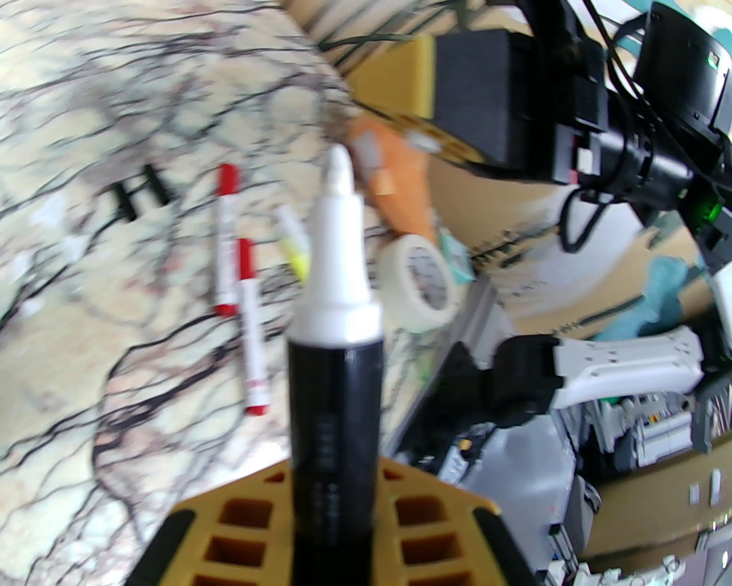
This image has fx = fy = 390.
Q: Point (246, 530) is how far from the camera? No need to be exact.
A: 2 inches
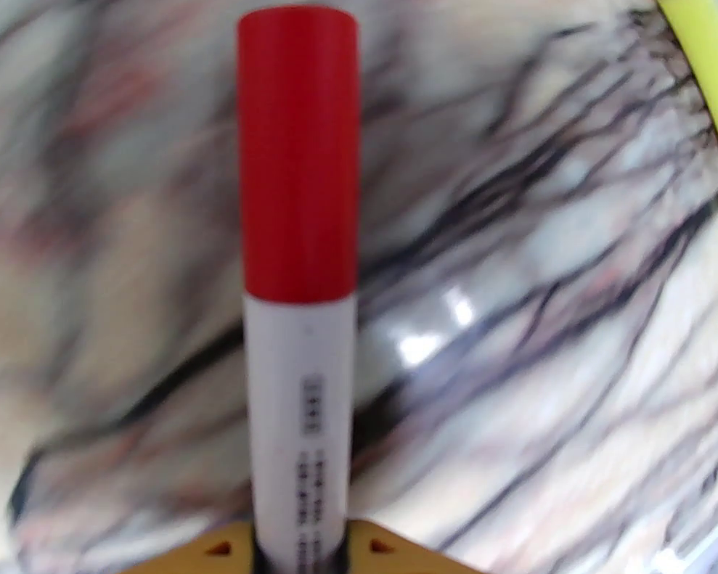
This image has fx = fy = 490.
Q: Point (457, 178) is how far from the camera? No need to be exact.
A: 3 inches
